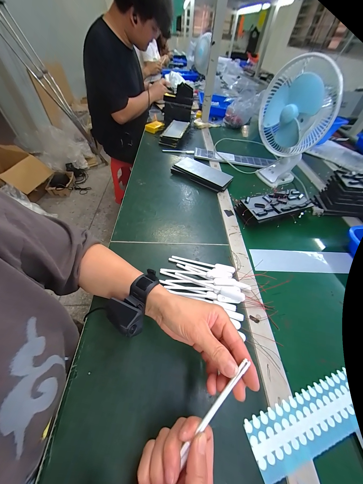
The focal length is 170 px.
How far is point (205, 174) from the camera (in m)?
0.585
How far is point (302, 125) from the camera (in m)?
0.463
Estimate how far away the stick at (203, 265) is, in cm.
38.4
